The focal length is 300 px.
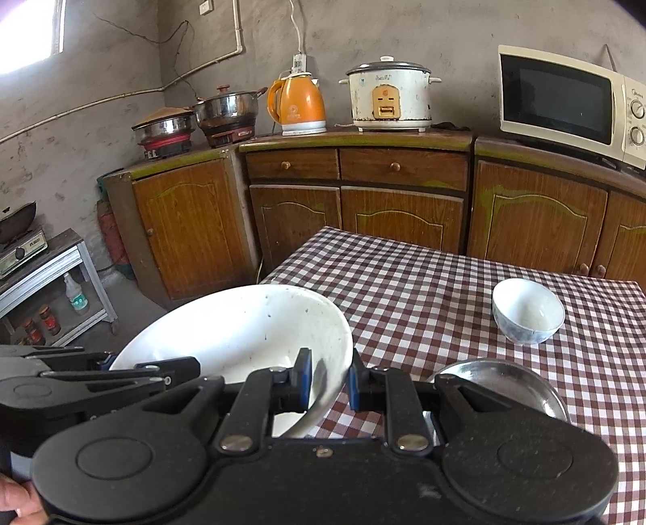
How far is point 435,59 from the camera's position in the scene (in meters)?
0.879

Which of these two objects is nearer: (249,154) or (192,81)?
(249,154)

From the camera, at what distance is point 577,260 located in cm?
58.0

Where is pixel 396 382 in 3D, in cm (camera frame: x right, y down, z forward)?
(2.3, 3.1, 8.9)

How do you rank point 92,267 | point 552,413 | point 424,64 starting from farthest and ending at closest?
point 92,267, point 424,64, point 552,413

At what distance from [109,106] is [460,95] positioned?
6.602 ft

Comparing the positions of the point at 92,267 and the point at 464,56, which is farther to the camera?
the point at 92,267

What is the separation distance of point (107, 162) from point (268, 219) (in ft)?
4.441

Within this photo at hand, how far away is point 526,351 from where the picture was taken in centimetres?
38.5

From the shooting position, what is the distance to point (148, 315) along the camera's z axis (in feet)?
4.272

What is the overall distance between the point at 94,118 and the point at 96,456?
2.148m

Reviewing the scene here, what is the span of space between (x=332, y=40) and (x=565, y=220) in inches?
46.38

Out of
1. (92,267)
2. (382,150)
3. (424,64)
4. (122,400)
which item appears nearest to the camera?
(122,400)

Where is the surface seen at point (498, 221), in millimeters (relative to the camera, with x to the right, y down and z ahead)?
(449, -157, 672)

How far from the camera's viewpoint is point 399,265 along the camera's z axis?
0.628 meters

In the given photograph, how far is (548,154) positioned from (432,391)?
2.458 ft

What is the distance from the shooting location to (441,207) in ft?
2.462

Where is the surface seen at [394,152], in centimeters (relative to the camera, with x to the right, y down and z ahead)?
(18.9, -34.7, 73.7)

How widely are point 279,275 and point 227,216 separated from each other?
0.587 m

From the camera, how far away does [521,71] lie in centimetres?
48.8

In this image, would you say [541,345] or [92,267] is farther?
[92,267]

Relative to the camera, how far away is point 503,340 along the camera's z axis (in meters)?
0.413

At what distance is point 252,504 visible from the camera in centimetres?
4.0
